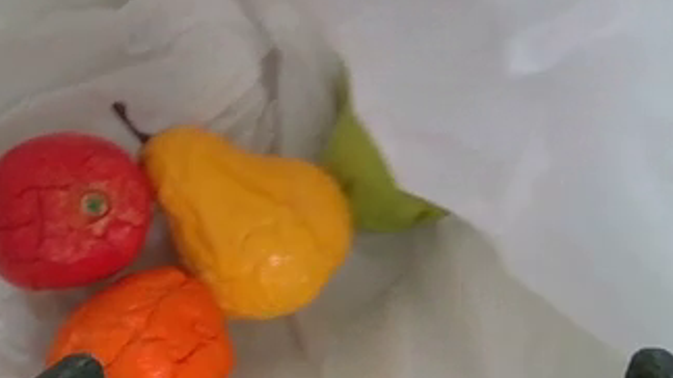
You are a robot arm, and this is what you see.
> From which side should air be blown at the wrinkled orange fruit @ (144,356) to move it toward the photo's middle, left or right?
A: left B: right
A
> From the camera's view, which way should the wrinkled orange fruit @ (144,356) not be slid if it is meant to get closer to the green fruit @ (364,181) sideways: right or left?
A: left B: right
A
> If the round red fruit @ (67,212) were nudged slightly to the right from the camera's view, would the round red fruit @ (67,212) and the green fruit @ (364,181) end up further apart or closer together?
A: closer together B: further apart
A
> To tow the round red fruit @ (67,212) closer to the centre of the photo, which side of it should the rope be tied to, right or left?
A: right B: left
A
